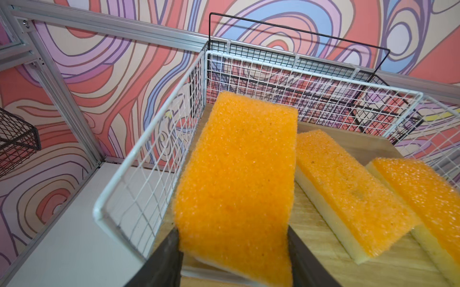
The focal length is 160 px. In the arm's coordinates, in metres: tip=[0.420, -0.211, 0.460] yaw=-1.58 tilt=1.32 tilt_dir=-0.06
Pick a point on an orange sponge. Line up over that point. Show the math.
Orange sponge: at (236, 174)
Going straight down, the gripper lands at: (230, 233)
Offset right in the image ~ -0.002 m
Offset up in the image ~ 0.018 m
Image right, in the arm's axes = (cos(yaw), sin(yaw)) = (cos(-1.58), sin(-1.58)) = (-0.009, -1.000)
Image up, in the arm's axes = (-sin(yaw), cos(yaw)) = (1.000, -0.009)
Move = offset right * image right + offset up * image up = -0.002 * (-0.009, -1.000) + 0.018 * (1.000, -0.009) = (0.018, 0.002) m
Goal = tip + move = (0.420, -0.211) + (0.018, 0.002) = (0.438, -0.209) m
Distance to move = sqrt(0.018**2 + 0.002**2) = 0.018 m
Already lined up (within 0.02 m)? 0.018 < 0.02, so yes
